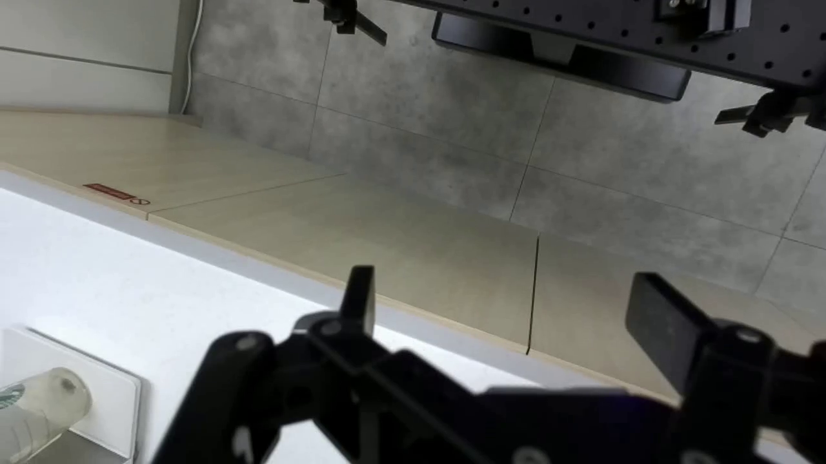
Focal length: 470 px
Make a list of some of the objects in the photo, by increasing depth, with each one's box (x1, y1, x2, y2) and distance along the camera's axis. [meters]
clear plastic bottle: [0, 368, 92, 464], 0.455 m
white tray: [0, 327, 141, 463], 0.512 m

